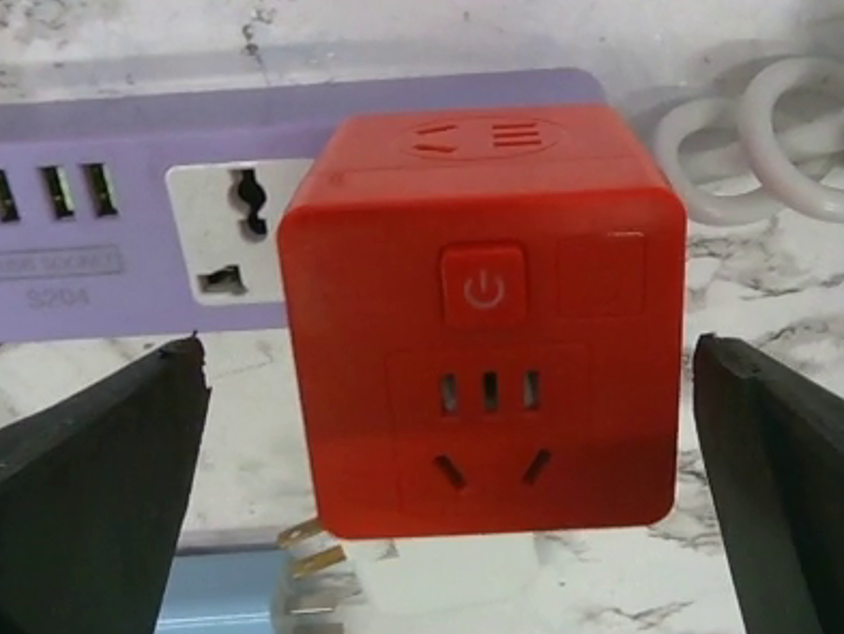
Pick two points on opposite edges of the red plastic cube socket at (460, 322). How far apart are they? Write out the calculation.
Physical size ≈ 5.6 cm
Endpoints: (290, 331), (680, 311)
Size in pixels = sqrt((680 - 290)^2 + (331 - 311)^2) = 391 px
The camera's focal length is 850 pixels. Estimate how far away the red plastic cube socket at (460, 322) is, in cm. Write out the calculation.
Distance = focal length * physical size / size in pixels = 850 * 5.6 / 391 = 12.2 cm
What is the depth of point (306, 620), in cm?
27.1
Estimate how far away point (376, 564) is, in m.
0.25
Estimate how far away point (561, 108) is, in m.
0.17
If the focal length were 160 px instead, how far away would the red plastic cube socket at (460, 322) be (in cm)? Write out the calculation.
Distance = focal length * physical size / size in pixels = 160 * 5.6 / 391 = 2.3 cm
